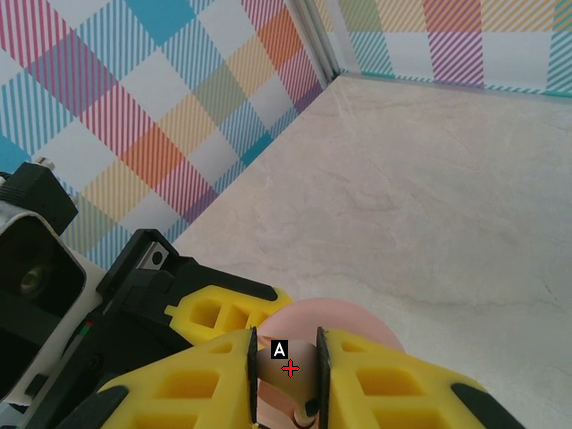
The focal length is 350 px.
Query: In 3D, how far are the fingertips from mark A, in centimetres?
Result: Measured at the fingertips, my distance to mark A is 1.0 cm.
